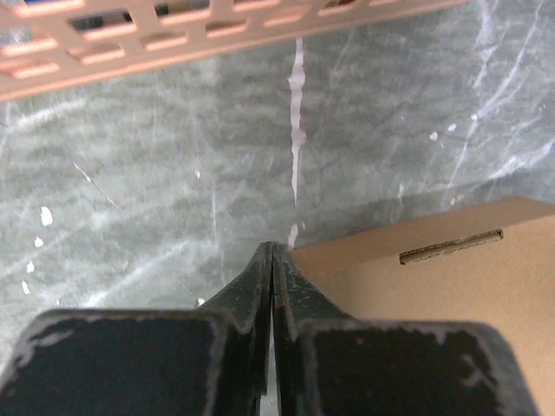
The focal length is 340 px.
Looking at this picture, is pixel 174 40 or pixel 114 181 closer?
pixel 174 40

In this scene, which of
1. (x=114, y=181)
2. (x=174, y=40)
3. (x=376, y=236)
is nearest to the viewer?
(x=174, y=40)

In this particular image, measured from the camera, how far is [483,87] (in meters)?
0.164

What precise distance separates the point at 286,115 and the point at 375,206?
6.1 cm

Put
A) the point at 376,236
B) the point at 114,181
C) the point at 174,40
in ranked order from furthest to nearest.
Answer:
1. the point at 376,236
2. the point at 114,181
3. the point at 174,40

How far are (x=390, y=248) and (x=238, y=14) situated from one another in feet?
0.339

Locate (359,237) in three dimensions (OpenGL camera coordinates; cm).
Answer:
(3.8, -1.2, -15.8)

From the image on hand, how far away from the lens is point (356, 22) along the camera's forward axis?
0.469 feet

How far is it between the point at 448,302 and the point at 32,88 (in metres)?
0.179

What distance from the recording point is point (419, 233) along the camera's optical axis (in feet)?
0.492

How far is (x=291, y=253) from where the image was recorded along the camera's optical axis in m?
0.153

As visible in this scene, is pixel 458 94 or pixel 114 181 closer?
pixel 114 181

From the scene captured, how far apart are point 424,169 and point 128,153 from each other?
0.440 ft

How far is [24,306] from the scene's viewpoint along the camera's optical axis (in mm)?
136

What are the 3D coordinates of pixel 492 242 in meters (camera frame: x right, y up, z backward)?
(0.091, -0.013, -0.142)

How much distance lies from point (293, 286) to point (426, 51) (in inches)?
5.05

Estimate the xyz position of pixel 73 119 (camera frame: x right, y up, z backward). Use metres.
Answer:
(-0.077, 0.035, -0.128)

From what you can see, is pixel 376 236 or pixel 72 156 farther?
pixel 376 236

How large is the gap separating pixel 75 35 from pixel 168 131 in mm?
51

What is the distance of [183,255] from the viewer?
14.6 centimetres

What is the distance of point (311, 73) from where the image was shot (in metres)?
0.144

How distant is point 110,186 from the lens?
0.442ft

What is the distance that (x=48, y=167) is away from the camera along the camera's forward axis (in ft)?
0.422
